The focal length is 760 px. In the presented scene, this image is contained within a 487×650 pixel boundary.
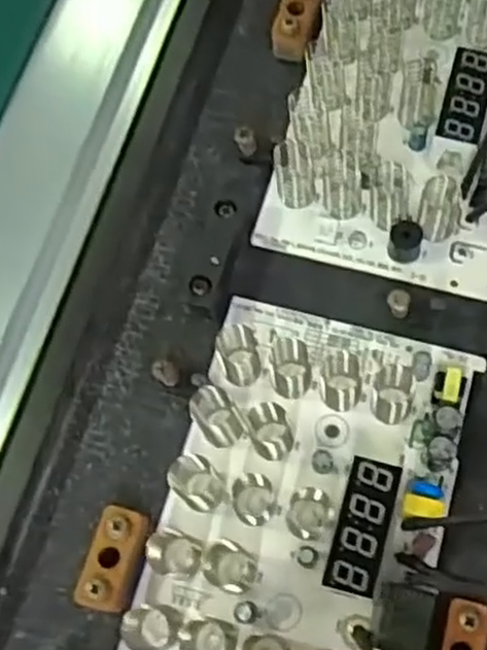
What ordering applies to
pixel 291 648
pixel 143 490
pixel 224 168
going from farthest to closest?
1. pixel 224 168
2. pixel 143 490
3. pixel 291 648

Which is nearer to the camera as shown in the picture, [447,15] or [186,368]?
[186,368]

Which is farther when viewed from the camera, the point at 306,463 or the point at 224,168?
the point at 224,168

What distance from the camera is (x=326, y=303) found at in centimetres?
26.8

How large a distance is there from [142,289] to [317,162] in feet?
0.26

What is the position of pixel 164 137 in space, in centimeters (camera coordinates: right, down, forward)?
(-2.9, -7.1, 30.4)

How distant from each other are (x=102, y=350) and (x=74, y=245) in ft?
0.14

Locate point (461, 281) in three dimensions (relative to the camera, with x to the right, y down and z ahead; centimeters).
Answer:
(7.8, -1.5, 26.6)

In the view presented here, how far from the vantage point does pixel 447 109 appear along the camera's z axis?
27.0cm

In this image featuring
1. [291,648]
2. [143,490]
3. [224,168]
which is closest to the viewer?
[291,648]

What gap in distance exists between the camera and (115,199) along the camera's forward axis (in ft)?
0.96

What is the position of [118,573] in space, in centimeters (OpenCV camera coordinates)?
(-3.7, 7.5, 23.1)

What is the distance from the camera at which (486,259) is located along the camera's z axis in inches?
10.57

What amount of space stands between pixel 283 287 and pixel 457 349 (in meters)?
0.07

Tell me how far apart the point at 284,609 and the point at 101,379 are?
9.9cm

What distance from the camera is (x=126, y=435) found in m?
0.26

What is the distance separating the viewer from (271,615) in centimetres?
23.2

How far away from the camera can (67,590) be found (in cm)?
24.5

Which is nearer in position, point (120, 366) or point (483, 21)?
point (120, 366)

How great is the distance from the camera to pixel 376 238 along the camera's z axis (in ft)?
0.90

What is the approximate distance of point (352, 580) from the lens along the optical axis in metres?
0.22

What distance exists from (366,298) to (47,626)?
0.490 ft

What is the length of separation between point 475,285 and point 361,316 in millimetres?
42
